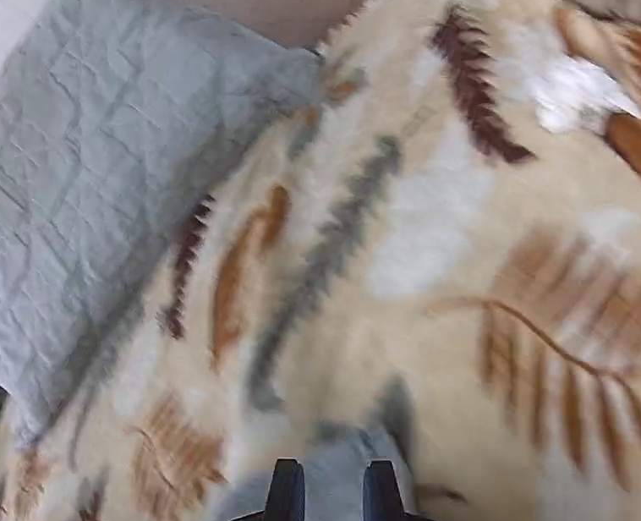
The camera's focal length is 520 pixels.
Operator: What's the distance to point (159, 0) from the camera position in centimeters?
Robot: 54.9 centimetres
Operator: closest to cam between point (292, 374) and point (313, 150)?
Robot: point (292, 374)
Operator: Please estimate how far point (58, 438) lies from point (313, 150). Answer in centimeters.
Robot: 49.0 centimetres
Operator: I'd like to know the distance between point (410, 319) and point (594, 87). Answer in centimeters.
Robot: 18.3 centimetres
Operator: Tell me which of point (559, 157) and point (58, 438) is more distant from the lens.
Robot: point (58, 438)
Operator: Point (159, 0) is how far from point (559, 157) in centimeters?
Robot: 49.1 centimetres
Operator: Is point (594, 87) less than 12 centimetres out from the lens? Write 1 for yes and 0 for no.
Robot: 0
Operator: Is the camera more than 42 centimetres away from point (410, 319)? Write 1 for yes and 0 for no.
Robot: 0
